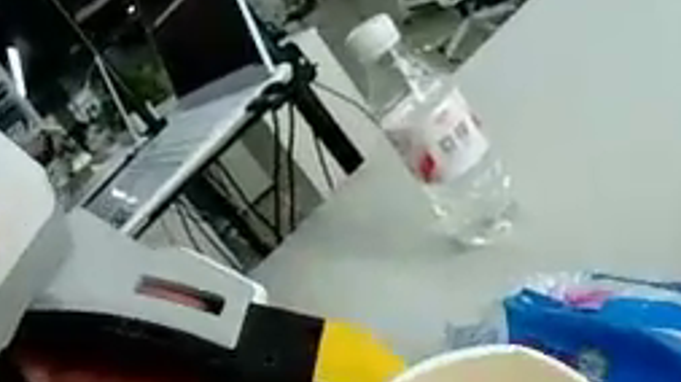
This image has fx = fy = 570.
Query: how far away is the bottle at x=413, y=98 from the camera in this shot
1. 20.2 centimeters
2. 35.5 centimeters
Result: 2
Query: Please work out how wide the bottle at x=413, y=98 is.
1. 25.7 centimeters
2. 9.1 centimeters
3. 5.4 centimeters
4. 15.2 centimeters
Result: 3
